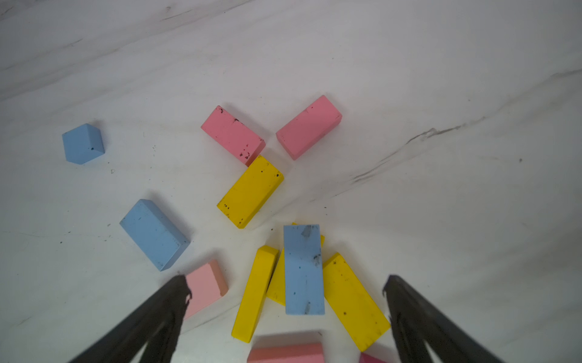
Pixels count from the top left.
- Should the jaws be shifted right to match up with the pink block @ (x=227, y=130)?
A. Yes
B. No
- B
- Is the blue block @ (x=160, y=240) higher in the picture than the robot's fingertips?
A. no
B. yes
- B
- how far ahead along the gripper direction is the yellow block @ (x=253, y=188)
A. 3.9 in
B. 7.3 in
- A
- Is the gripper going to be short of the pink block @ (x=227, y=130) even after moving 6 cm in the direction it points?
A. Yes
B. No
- A
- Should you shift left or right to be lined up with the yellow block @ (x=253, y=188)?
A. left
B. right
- A
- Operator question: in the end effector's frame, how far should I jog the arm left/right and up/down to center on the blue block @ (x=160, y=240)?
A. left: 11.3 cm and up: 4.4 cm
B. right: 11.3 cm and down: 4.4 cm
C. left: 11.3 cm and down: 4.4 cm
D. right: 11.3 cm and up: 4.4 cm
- C
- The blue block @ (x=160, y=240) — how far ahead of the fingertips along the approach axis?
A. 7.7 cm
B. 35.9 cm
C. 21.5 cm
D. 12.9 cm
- A
